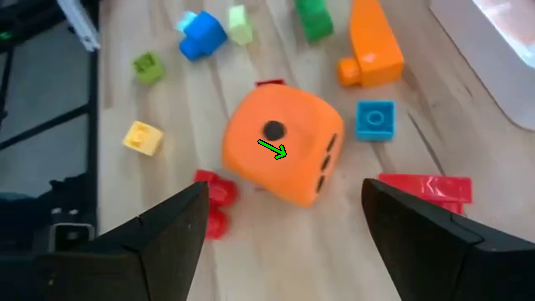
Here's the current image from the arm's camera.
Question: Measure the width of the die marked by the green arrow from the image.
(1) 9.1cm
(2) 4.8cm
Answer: 1

